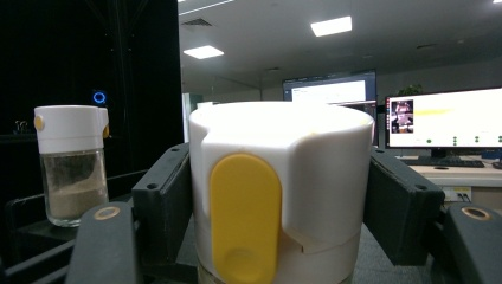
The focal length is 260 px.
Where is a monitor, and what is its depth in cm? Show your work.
Pixel: (439, 122)
Opposite edges: (442, 93), (446, 151)
Size in pixels = sqrt((446 - 442)^2 + (151 - 93)^2) = 58 px
Actual size: about 37.4 cm
Depth = focal length * actual size / size in pixels = 260 * 37.4 / 58 = 167.7 cm
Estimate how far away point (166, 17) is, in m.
1.312
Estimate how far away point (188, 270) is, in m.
0.180
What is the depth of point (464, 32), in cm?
404.5
